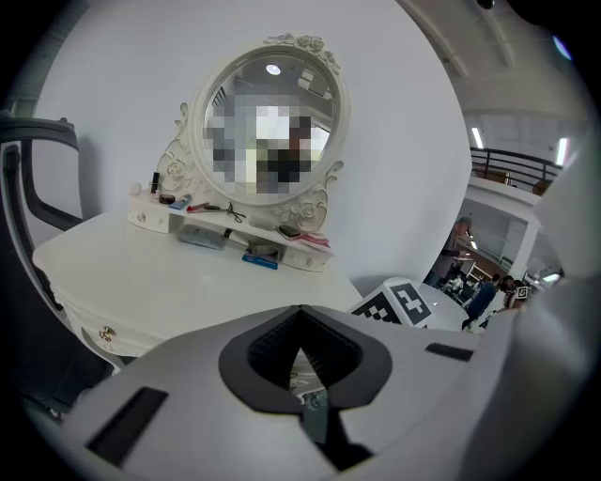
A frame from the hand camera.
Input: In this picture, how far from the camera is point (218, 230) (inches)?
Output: 18.8
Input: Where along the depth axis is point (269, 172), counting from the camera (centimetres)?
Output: 47.3
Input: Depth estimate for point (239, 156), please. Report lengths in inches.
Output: 16.9
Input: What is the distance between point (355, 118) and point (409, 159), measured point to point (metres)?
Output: 0.379
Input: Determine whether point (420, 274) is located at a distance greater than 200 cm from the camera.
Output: No
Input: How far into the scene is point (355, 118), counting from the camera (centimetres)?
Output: 43.7
